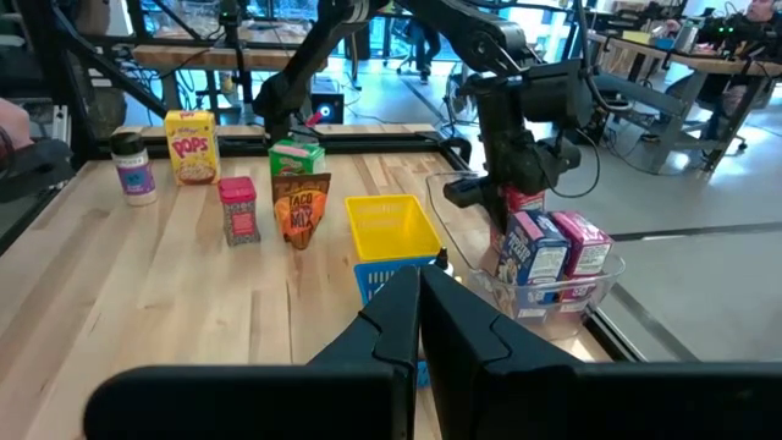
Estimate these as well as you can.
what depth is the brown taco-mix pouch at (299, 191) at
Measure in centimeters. 54.6 cm.
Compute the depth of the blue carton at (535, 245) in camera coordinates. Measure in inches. 16.5 in.
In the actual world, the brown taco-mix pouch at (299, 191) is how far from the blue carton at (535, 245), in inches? 12.2 in.
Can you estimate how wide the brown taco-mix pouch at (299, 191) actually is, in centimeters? 6.8 cm.
